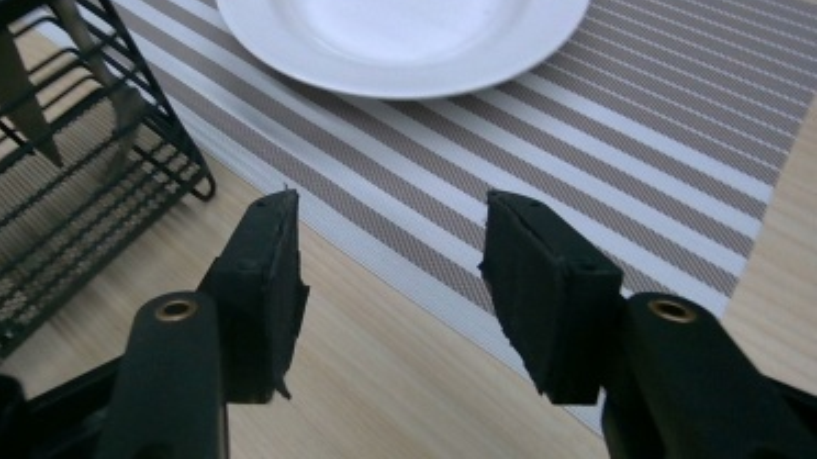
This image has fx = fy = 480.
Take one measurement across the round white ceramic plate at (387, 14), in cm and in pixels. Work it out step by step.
True size ~ 18.6 cm
Edges: (222, 15), (583, 15)
Size in pixels = 583 - 222 = 361 px
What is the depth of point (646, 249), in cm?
21.3
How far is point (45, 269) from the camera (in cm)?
20.5
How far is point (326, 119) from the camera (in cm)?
25.8
